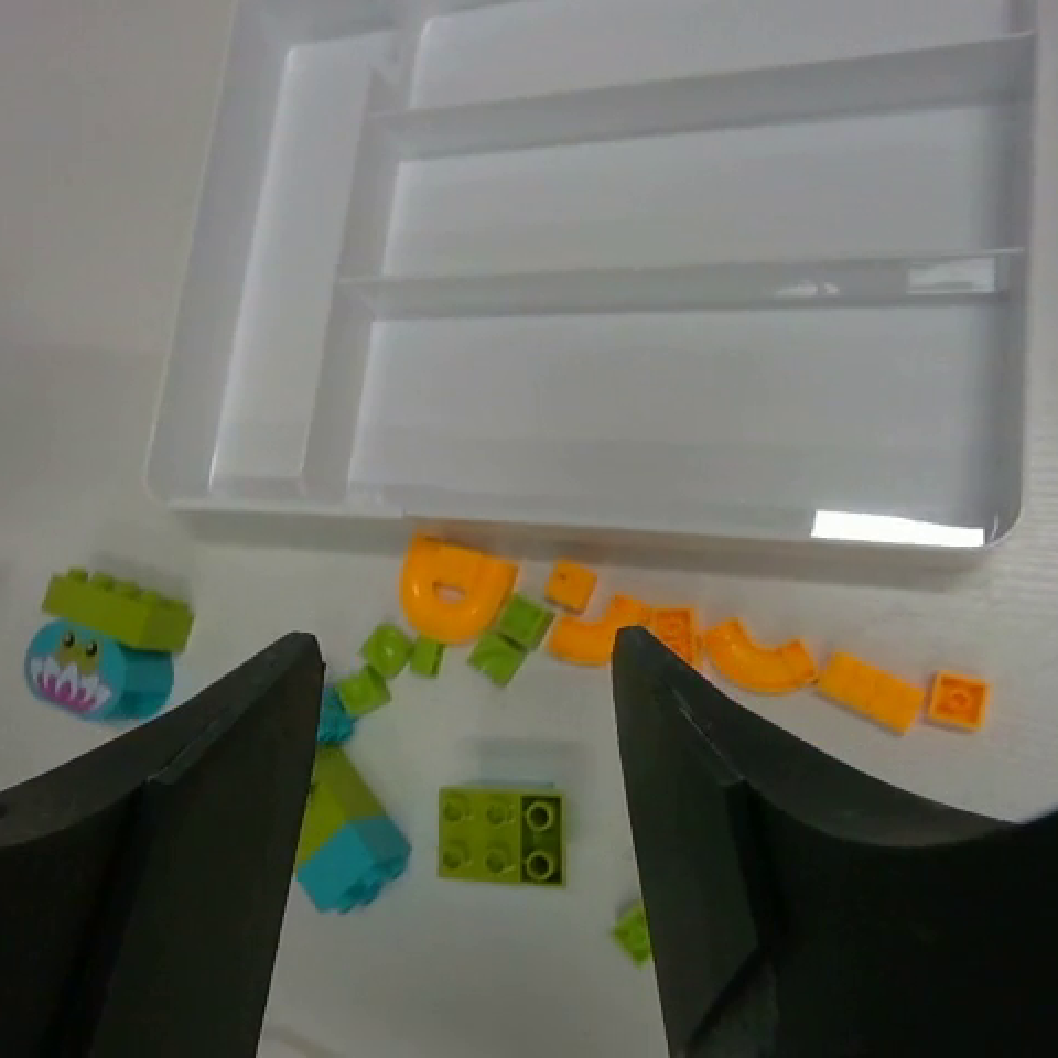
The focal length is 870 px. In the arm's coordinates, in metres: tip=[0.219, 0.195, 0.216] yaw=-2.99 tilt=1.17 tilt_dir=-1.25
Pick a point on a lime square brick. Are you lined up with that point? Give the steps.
Lime square brick: at (505, 838)
Going straight down, the gripper lands at: (679, 711)
Offset right in the image ≈ -0.056 m
Offset up in the image ≈ -0.044 m
Image right, in the arm's axes = (cos(yaw), sin(yaw)) = (cos(-2.99), sin(-2.99)) = (-0.989, -0.151)
Image up, in the arm's axes = (-sin(yaw), cos(yaw)) = (0.151, -0.989)
Move = offset right × image right + offset up × image up = -0.056 × (-0.989, -0.151) + (-0.044) × (0.151, -0.989) = (0.049, 0.052) m
Goal = tip + move = (0.219, 0.195) + (0.049, 0.052) = (0.268, 0.247) m
Length of the move = √(0.049² + 0.052²) = 0.071 m
Lined up (within 0.02 m)? 0.071 ≥ 0.02, so no
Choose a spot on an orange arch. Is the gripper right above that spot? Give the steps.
Orange arch: at (452, 587)
Going straight down, the gripper lands at: (679, 711)
Offset right in the image ≈ -0.090 m
Offset up in the image ≈ 0.053 m
Image right, in the arm's axes = (cos(yaw), sin(yaw)) = (cos(-2.99), sin(-2.99)) = (-0.989, -0.151)
Image up, in the arm's axes = (-sin(yaw), cos(yaw)) = (0.151, -0.989)
Move = offset right × image right + offset up × image up = -0.090 × (-0.989, -0.151) + 0.053 × (0.151, -0.989) = (0.097, -0.039) m
Goal = tip + move = (0.219, 0.195) + (0.097, -0.039) = (0.316, 0.156) m
Length of the move = √(0.097² + (-0.039)²) = 0.105 m
Lined up (within 0.02 m)? 0.105 ≥ 0.02, so no
